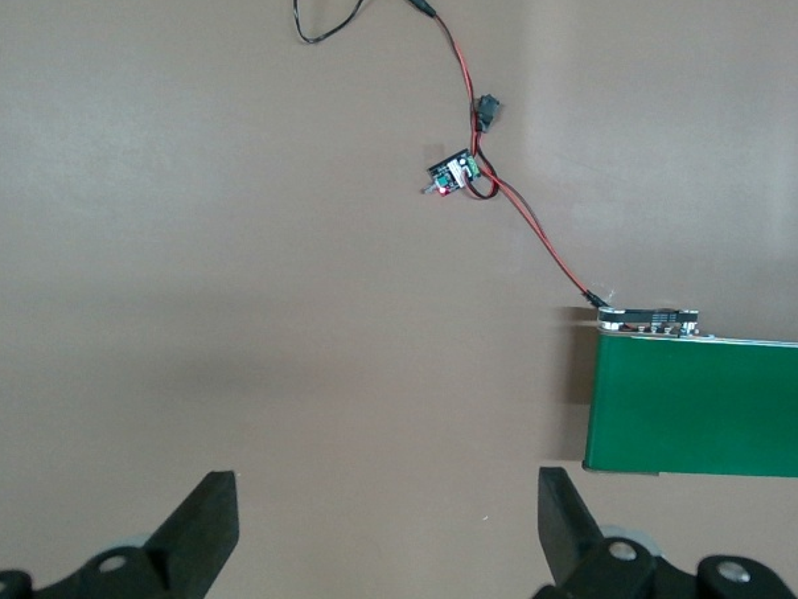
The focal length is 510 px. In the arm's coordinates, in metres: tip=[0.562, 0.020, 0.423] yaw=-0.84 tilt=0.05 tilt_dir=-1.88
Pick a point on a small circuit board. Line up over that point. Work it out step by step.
Small circuit board: pixel (449, 175)
Spot straight below the gripper: (404, 291)
Gap right in the picture ~ 0.053 m
Gap up in the picture ~ 0.130 m
Picture right, in the arm's axes = (cos(yaw), sin(yaw)) = (cos(-0.84), sin(-0.84)) = (0.667, -0.745)
Picture up, in the arm's axes = (-sin(yaw), cos(yaw)) = (0.745, 0.667)
Move = gap right * picture right + gap up * picture up = 0.053 * (0.667, -0.745) + 0.130 * (0.745, 0.667) = (0.132, 0.047) m
New position = tip + move = (0.562, 0.020) + (0.132, 0.047) = (0.694, 0.067) m
Length of the move = sqrt(0.132**2 + 0.047**2) = 0.140 m
Lined up already (within 0.02 m)? 0.140 >= 0.02, so no
